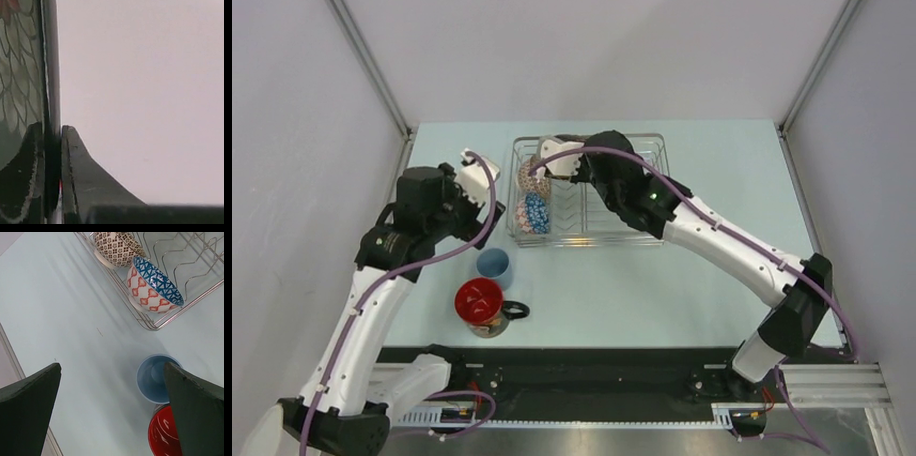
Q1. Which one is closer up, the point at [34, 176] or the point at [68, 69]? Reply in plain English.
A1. That would be the point at [34, 176].

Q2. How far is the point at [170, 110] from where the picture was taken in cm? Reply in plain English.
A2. The point at [170, 110] sits about 63 centimetres away.

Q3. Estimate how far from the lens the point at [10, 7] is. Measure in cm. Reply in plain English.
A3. 15 centimetres, roughly.

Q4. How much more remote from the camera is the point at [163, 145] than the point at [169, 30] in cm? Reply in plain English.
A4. Roughly 15 centimetres farther from the camera.

